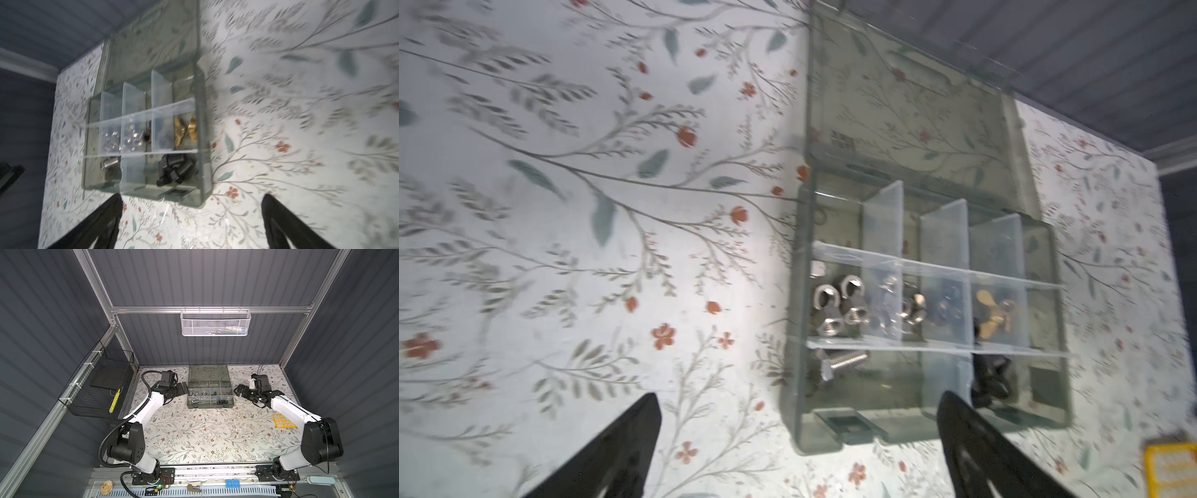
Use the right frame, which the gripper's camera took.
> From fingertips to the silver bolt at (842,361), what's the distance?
0.149 meters
